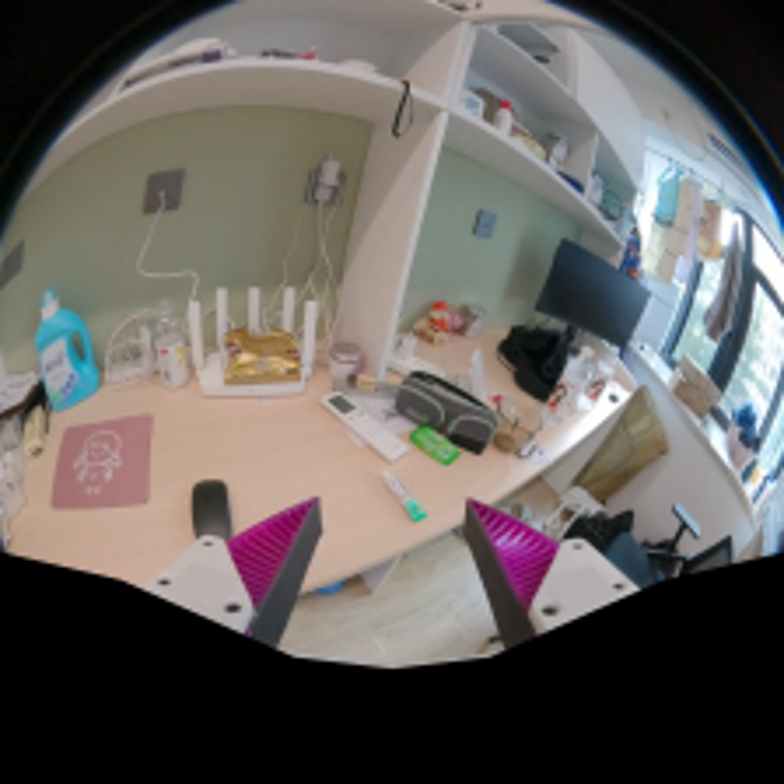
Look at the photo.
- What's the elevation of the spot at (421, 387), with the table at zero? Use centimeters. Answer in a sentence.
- It's 8.7 cm up.
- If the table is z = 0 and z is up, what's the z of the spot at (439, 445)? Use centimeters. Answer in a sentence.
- It's 2.0 cm up.
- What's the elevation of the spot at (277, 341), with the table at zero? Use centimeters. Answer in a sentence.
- It's 11.3 cm up.
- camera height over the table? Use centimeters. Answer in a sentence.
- The camera is at 39.1 cm.
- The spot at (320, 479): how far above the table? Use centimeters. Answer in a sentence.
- Its height is 0.0 cm.
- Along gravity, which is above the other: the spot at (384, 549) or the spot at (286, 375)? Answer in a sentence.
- The spot at (286, 375) is higher.
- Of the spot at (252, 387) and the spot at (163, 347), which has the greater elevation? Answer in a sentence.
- It's the spot at (163, 347).
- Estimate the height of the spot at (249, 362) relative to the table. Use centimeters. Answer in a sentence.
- It's 7.3 cm up.
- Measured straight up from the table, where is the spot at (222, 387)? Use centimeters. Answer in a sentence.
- It's 2.8 cm up.
